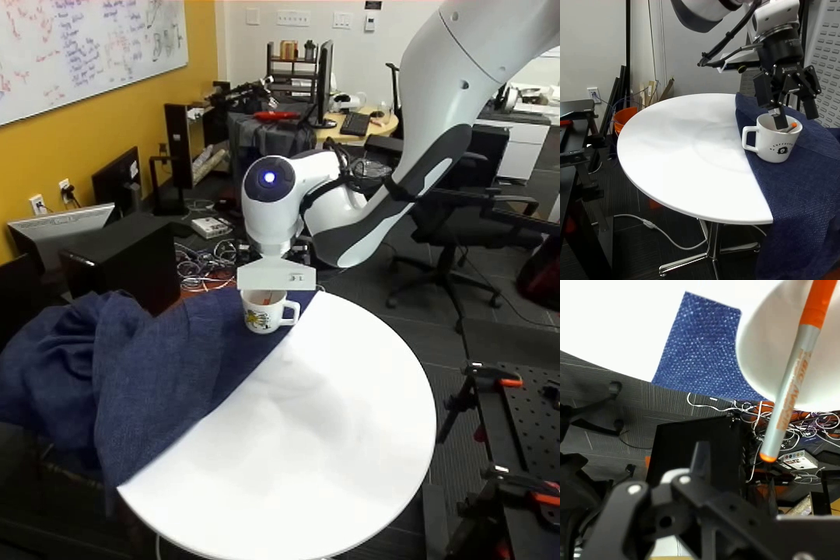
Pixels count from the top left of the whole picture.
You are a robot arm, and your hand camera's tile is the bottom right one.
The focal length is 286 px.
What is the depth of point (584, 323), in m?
0.222
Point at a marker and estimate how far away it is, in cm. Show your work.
Location: (791, 381)
Endpoints: (786, 365), (806, 372)
Size in pixels = sqrt((806 - 786)^2 + (372 - 365)^2) = 21 px
Real size ≈ 1.1 cm
Distance = focal length * real size / size in pixels = 286 * 1.1 / 21 = 15.0 cm
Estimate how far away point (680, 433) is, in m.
1.679
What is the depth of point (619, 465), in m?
2.274
